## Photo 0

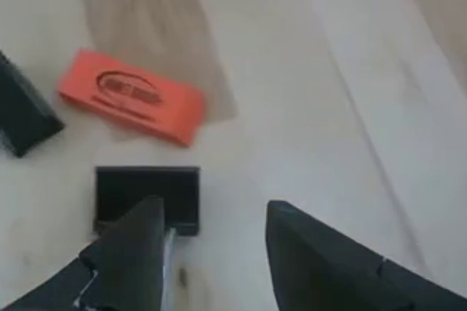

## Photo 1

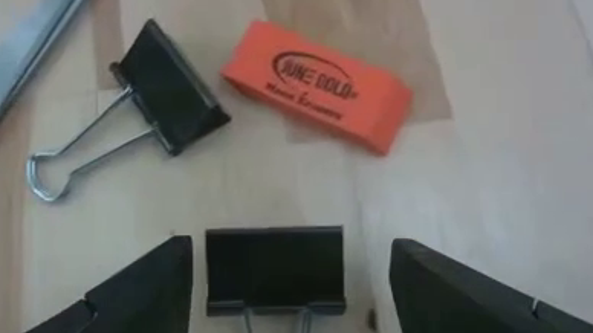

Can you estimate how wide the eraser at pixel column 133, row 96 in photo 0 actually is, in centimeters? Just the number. 2.1
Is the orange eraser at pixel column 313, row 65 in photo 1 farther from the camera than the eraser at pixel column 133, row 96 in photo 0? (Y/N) N.
